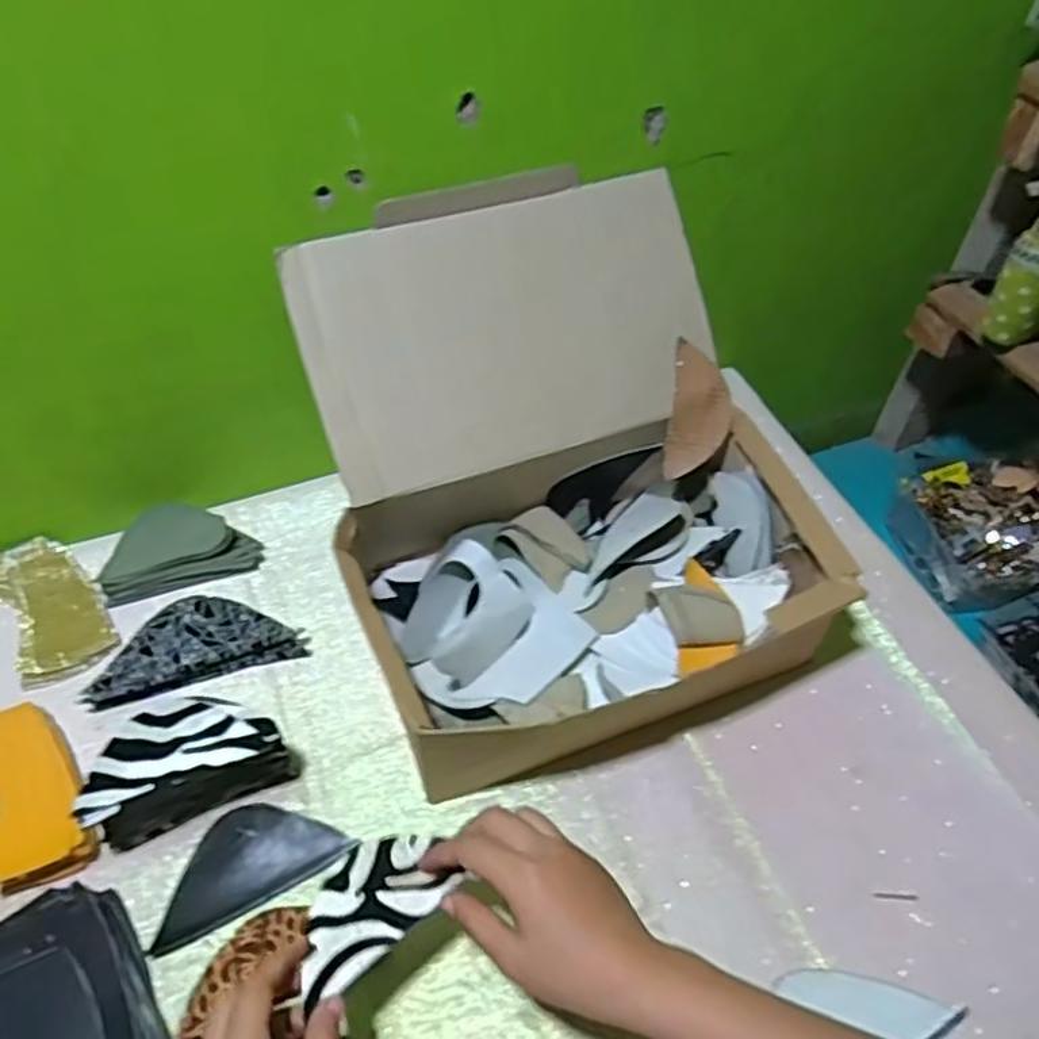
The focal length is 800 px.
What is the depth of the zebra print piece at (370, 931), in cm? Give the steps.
Endpoints: (302, 1014), (463, 871)
Real size: about 11.7 cm
Apparent size = sqrt((463 - 302)^2 + (1014 - 871)^2) = 215 px
Depth = focal length * real size / apparent size = 800 * 11.7 / 215 = 43.5 cm
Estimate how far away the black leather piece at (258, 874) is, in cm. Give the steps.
Endpoints: (149, 954), (353, 840)
Real size: about 15.4 cm
Apparent size = sqrt((353 - 149)^2 + (954 - 840)^2) = 234 px
Depth = focal length * real size / apparent size = 800 * 15.4 / 234 = 52.6 cm
